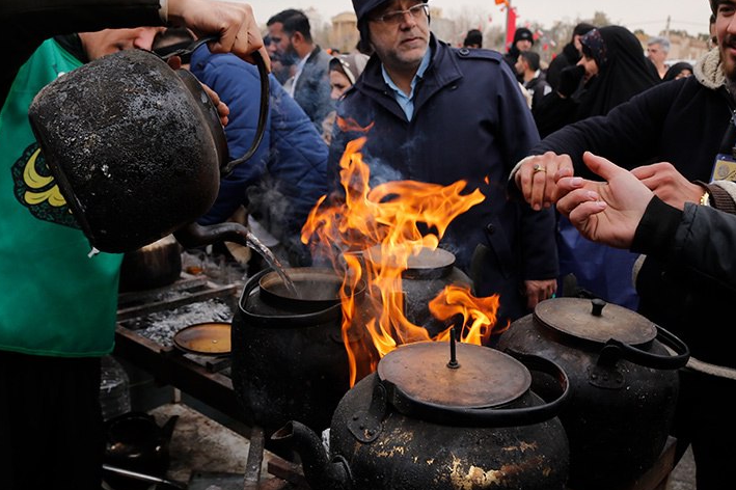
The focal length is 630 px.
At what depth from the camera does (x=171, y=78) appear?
1.52 m

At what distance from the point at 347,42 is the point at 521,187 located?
2628 cm

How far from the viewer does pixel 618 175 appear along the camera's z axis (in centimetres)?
175

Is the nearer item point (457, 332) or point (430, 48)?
point (457, 332)

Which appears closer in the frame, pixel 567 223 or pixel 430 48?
pixel 430 48

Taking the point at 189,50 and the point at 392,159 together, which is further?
the point at 392,159

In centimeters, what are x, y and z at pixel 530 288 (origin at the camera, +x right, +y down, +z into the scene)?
(82, 22, 335)

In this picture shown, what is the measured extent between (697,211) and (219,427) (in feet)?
10.4

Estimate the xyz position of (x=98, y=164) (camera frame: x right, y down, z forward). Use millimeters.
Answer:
(-623, -185, 1407)

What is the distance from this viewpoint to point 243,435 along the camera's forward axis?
3951mm

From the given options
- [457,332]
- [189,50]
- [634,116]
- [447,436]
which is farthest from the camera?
[634,116]

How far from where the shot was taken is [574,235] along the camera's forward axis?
4095 mm

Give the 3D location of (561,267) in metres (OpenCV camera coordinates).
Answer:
(1.22, 0.14, 4.20)

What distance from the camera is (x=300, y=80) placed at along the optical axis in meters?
6.77

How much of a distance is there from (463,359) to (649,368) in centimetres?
59

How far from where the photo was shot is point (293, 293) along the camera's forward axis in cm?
217

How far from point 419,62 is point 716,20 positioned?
4.27 feet

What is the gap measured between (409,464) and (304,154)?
2.96 metres

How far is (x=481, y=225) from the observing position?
3.13 meters

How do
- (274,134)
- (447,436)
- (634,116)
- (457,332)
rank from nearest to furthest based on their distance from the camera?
(447,436)
(457,332)
(634,116)
(274,134)

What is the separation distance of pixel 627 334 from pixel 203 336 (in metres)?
2.08

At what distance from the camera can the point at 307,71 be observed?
22.2ft

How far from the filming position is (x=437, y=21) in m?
17.4
